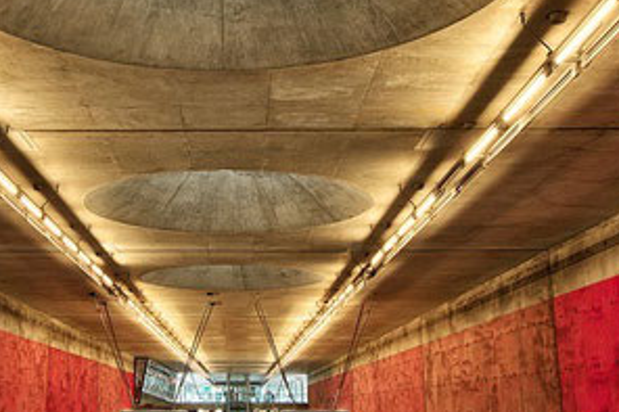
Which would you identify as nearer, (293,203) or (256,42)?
(256,42)

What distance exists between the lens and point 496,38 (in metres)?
7.12

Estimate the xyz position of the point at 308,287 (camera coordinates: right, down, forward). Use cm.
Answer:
(-9, 207, 2100)

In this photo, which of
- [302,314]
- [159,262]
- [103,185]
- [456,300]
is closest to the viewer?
[103,185]

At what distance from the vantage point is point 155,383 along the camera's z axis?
1948 inches

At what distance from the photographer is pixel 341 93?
25.8ft

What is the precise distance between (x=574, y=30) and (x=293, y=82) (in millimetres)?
2434

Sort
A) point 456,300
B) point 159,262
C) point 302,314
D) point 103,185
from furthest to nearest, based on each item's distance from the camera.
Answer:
point 302,314 > point 456,300 > point 159,262 > point 103,185

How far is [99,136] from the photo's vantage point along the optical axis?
29.6ft

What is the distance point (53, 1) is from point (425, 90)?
144 inches

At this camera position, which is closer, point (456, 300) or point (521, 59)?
point (521, 59)

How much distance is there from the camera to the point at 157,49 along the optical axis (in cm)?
703

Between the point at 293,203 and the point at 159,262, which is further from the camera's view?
the point at 159,262

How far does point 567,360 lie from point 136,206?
7.75 meters

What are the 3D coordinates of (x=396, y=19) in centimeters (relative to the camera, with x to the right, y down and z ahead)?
(71, -157, 685)

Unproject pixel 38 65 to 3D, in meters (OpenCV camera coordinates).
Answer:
(-2.47, -1.28, 7.11)

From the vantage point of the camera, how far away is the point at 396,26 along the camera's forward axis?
22.5 feet

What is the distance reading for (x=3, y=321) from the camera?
19.6m

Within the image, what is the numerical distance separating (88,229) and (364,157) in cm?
619

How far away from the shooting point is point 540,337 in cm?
1563

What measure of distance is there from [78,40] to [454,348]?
54.4 ft

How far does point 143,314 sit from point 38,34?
16.0m

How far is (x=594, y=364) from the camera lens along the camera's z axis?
44.0 ft
